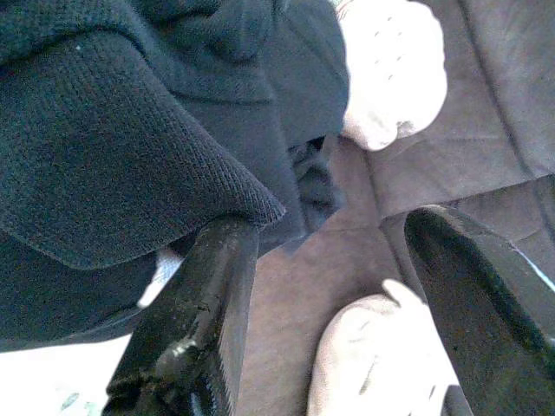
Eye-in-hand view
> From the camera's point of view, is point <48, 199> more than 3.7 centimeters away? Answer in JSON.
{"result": true}
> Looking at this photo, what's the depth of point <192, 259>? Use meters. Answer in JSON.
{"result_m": 0.07}
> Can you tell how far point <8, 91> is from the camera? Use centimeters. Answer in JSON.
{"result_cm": 7}
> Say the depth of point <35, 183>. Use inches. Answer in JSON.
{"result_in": 3}
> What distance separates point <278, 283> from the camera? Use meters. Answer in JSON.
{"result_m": 0.50}
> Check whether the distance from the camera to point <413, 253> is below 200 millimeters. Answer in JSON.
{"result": true}
